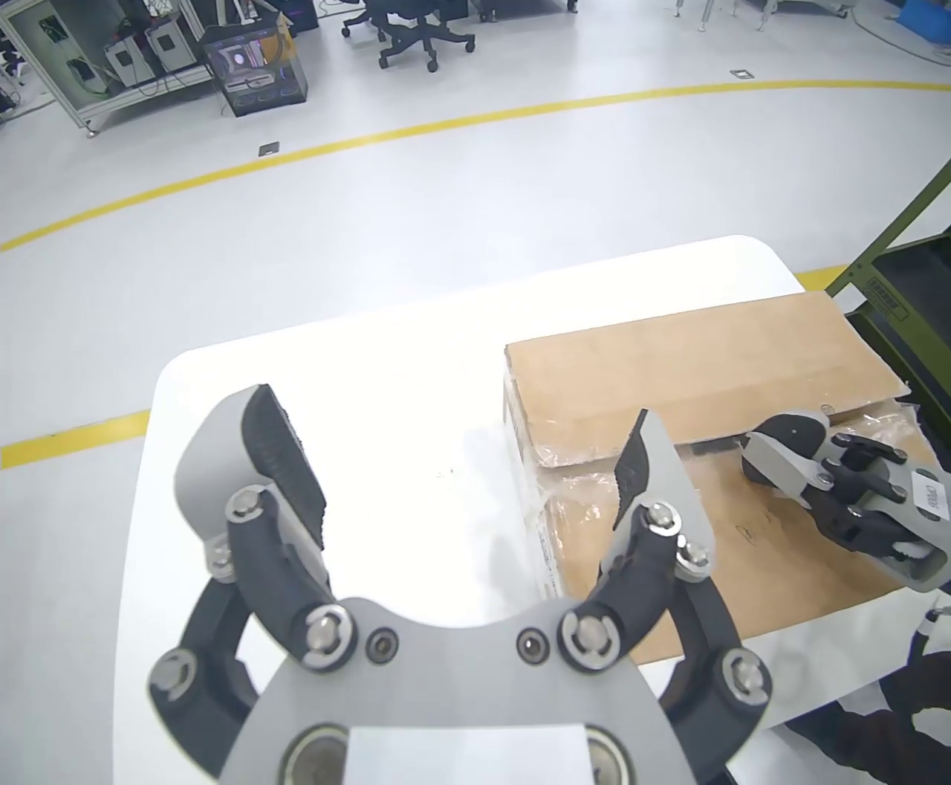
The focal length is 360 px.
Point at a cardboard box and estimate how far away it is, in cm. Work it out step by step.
Position in the image: (715, 372)
Edge pixels: (697, 311), (754, 636)
Size in the image = √((754 - 697)² + (636 - 311)²) = 330 px
True size ≈ 25.3 cm
Distance = focal length × true size / size in the image = 360 × 25.3 / 330 = 27.6 cm
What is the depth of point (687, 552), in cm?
8.2
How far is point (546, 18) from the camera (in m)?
2.41
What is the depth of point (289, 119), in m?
1.96
